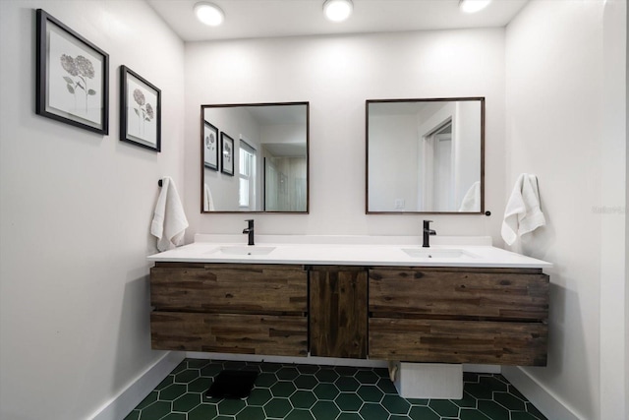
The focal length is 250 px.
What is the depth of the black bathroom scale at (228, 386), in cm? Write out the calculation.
Edge pixels: (205, 395), (258, 372)
True size ≈ 36.1 cm
Apparent size = √((258 − 205)² + (395 − 372)²) = 58 px
Distance from the camera = focal length × true size ÷ apparent size = 250 × 36.1 ÷ 58 = 155.6 cm
